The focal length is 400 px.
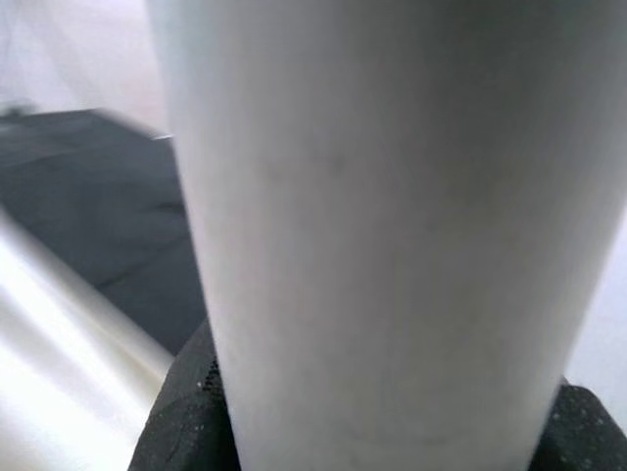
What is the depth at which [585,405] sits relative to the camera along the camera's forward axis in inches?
2.52

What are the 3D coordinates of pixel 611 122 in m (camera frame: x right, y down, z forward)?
(0.033, -0.012, 0.044)

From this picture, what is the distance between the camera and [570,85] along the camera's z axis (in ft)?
0.132

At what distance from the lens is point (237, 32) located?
0.141 ft

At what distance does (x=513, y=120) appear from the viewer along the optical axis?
40 millimetres

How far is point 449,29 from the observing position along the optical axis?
0.122 feet

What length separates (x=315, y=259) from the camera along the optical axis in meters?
0.048

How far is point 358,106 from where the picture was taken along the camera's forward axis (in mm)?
41

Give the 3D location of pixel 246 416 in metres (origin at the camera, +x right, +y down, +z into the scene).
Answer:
(-0.010, 0.027, 0.059)

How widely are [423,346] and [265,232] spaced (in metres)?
0.025

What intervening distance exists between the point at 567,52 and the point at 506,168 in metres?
0.012

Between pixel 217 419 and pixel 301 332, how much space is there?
0.021 m

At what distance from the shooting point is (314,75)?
0.041m

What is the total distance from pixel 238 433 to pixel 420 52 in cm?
5.8

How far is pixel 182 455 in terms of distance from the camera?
5.5 centimetres

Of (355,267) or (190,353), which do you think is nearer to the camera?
(355,267)

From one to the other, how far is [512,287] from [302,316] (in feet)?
0.087

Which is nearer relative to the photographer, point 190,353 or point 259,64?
point 259,64

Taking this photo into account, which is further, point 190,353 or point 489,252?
point 190,353

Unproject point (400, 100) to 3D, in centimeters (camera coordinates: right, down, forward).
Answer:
(0.9, -1.3, 4.0)

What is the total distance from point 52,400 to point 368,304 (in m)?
0.240
